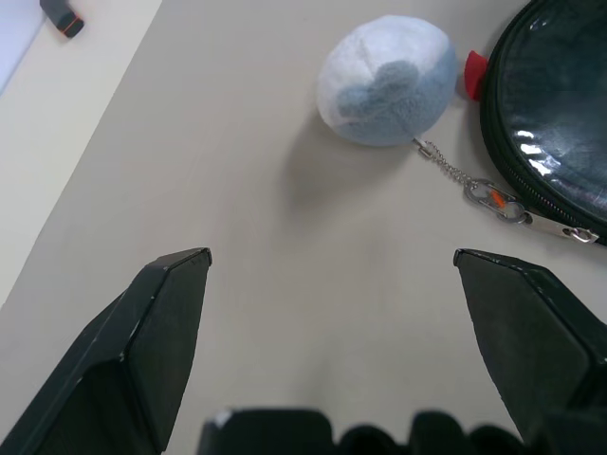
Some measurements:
Depth of pixel 384,169 from the viewer in millimetres? Answer in JSON.
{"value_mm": 220}
Depth of pixel 568,182 from the viewer in millimetres? Answer in JSON.
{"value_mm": 176}
Depth of pixel 511,155 from the viewer in millimetres? Answer in JSON.
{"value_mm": 186}
Depth of pixel 454,186 from the viewer in millimetres? Answer in JSON.
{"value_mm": 206}
Depth of pixel 505,350 from the viewer in millimetres? Answer in JSON.
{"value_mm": 80}
Depth of pixel 43,389 from the viewer in millimetres? Answer in JSON.
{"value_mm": 57}
Quick check: how far is pixel 511,155 from pixel 454,186 in millimetres? Answer in JSON.
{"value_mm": 32}
